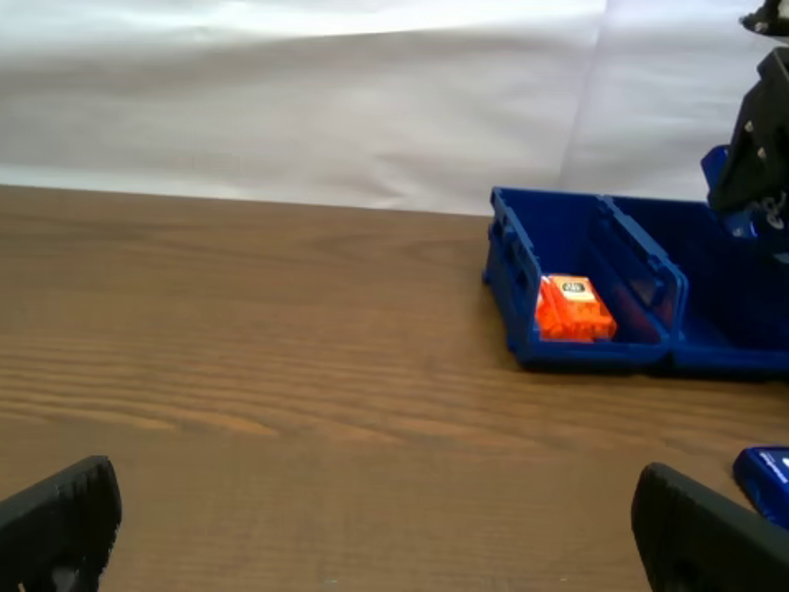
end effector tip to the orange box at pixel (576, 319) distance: 31.7cm
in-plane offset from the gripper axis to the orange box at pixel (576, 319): right by 13.2cm and down by 10.8cm
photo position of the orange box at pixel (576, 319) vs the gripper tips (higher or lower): higher
